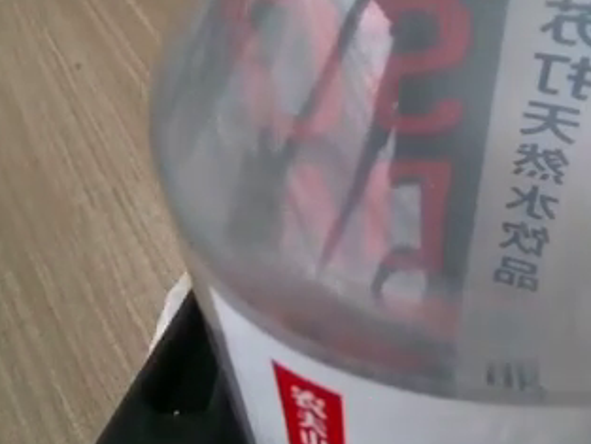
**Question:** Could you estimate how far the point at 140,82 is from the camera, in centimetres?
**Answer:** Roughly 32.5 centimetres

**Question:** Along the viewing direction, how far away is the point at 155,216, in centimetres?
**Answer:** Roughly 26.8 centimetres

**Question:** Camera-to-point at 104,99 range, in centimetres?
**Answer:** Roughly 31.9 centimetres

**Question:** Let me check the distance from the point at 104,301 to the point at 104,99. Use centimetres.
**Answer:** Roughly 12.0 centimetres

